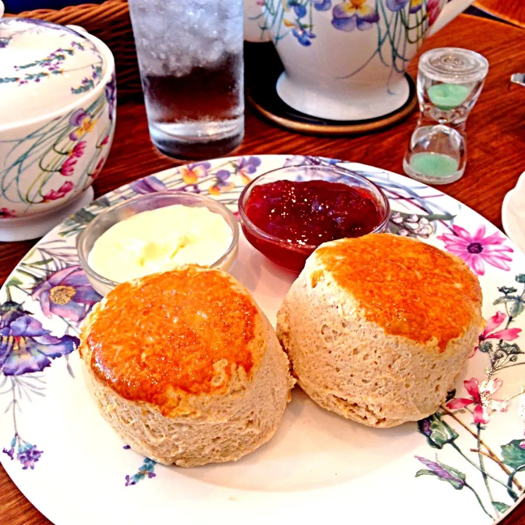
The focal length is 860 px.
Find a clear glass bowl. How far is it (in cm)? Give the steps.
Location: (144, 206)
Edges: (76, 243), (232, 213)
Size in pixels = √((232 − 76)² + (243 − 213)²) = 159 px
Real size ≈ 7.2 cm
Depth = focal length × real size ÷ size in pixels = 860 × 7.2 ÷ 159 = 38.9 cm
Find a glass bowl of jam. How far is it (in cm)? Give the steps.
Location: (309, 210)
Edges: (241, 220), (388, 199)
Size in pixels = √((388 − 241)² + (220 − 199)²) = 148 px
Real size ≈ 6.6 cm
Depth = focal length × real size ÷ size in pixels = 860 × 6.6 ÷ 148 = 38.4 cm
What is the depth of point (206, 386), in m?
0.29
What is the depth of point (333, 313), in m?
0.31
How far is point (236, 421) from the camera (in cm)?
30.1
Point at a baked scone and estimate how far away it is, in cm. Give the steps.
Location: (186, 367)
Edges: (99, 303), (273, 432)
Size in pixels = √((273 − 99)² + (432 − 303)²) = 217 px
Real size ≈ 7.6 cm
Depth = focal length × real size ÷ size in pixels = 860 × 7.6 ÷ 217 = 30.1 cm
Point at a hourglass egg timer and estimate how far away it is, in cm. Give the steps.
Location: (443, 113)
Edges: (429, 182), (458, 47)
Size in pixels = √((458 − 429)² + (182 − 47)²) = 138 px
Real size ≈ 6.9 cm
Depth = focal length × real size ÷ size in pixels = 860 × 6.9 ÷ 138 = 43.0 cm
